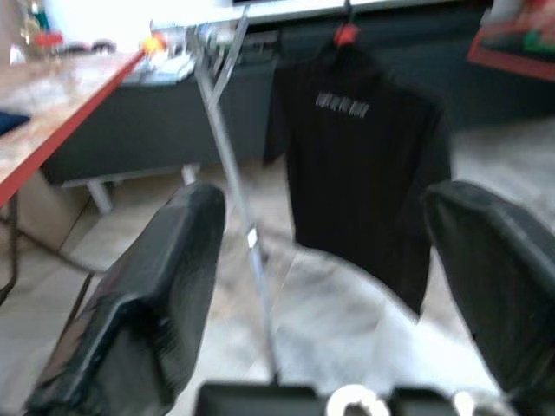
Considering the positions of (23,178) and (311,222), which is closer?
(23,178)

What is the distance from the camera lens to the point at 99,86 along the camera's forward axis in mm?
611

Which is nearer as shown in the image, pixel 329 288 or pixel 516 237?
pixel 516 237

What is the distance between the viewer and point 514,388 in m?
0.068

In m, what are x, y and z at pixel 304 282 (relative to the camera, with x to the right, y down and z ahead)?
(0.077, 0.241, 1.085)

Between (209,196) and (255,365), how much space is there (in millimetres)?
914

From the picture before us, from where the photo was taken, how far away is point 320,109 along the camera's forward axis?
2.223 ft

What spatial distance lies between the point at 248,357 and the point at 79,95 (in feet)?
2.362

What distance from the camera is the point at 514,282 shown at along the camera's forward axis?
6.5cm

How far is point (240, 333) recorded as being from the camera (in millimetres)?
973

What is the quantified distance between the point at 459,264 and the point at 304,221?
0.866m

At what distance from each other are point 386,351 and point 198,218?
3.080 feet

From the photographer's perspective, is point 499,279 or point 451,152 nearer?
point 499,279

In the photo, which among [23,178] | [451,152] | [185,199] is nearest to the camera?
[185,199]

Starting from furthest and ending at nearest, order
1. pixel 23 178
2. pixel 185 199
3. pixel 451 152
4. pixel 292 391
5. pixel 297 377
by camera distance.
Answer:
1. pixel 297 377
2. pixel 451 152
3. pixel 23 178
4. pixel 185 199
5. pixel 292 391

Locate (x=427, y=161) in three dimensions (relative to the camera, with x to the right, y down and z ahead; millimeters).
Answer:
(229, -66, 544)

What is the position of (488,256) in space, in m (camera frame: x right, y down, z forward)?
(0.043, 0.011, 0.072)

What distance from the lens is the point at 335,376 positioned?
859 mm

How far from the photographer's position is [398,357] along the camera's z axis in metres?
0.875

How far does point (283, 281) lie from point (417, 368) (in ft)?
1.437

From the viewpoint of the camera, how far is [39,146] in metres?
0.421

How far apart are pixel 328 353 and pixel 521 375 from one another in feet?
2.989

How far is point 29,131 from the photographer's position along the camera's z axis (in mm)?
449
